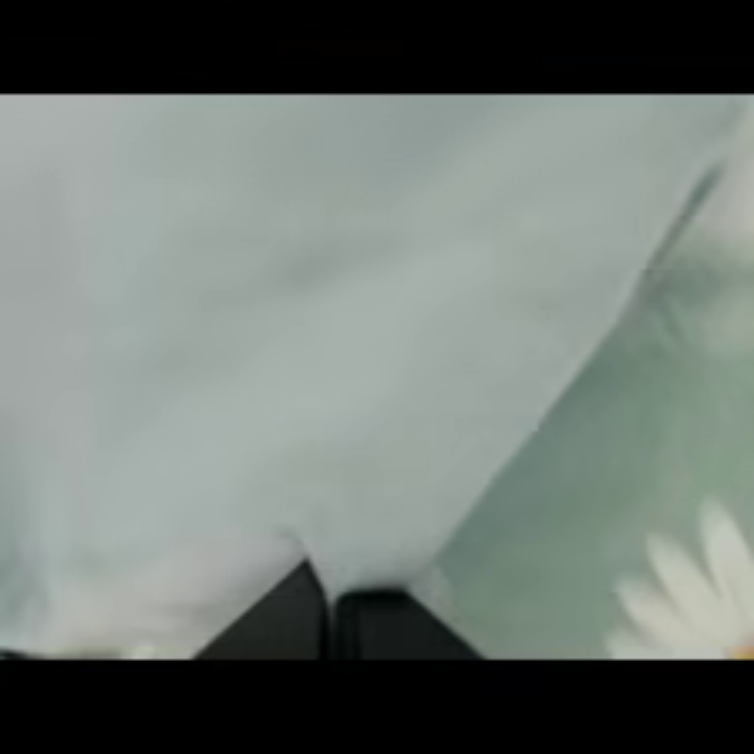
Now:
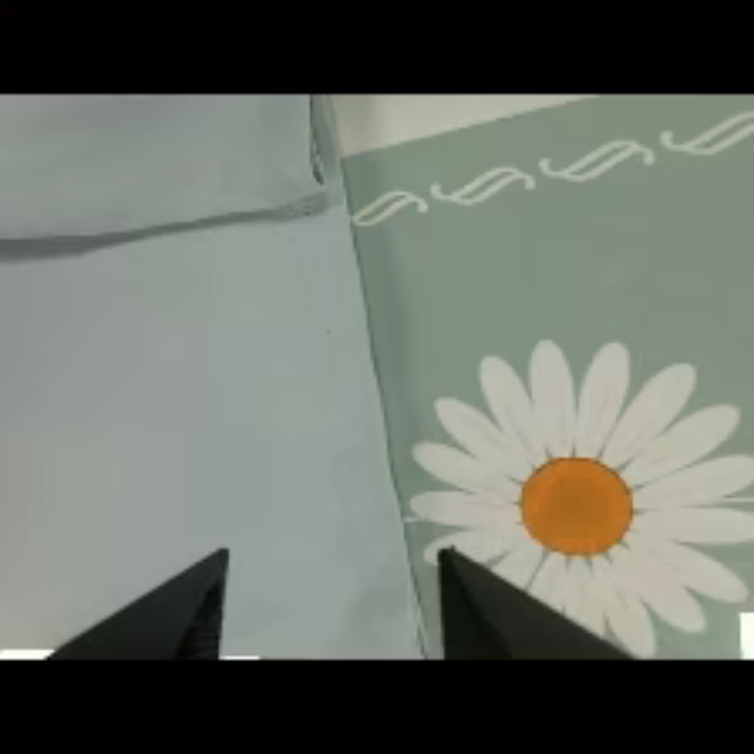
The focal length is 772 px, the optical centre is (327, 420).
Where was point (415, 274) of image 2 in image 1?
[652, 404]
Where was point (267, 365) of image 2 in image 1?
[479, 459]
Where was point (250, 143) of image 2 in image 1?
[511, 253]
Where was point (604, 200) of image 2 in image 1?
out of view
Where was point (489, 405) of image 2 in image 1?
[705, 550]
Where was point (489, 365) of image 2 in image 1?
[714, 509]
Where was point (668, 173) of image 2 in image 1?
out of view
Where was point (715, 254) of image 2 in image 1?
out of view
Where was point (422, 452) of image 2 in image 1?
[621, 580]
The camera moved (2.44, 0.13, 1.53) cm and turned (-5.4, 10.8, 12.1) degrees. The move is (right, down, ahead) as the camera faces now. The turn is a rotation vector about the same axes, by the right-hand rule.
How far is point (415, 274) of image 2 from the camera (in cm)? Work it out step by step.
In image 1: (652, 404)
Lens distortion: small
With the camera's turn undone = (652, 404) rotated by (5.4, -10.8, -12.1) degrees = (477, 284)
Shift in x = 477 - 415 = 62 px
Pixels from centre = 477 - 327 = 150 px
Depth = (focal length × move right - pixels from centre × move ahead) / shift = (772 × 2.44 - 150 × 1.53) / 62 = (1883.68 - 229.5) / 62 = 1654.18 / 62 = 26.7 cm
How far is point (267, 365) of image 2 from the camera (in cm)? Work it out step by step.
In image 1: (479, 459)
Lens distortion: small
With the camera's turn undone = (479, 459) rotated by (5.4, -10.8, -12.1) degrees = (330, 369)
Shift in x = 330 - 267 = 63 px
Pixels from centre = 330 - 327 = 3 px
Depth = (focal length × move right - pixels from centre × move ahead) / shift = (772 × 2.44 - 3 × 1.53) / 63 = (1883.68 - 4.59) / 63 = 1879.09 / 63 = 29.8 cm
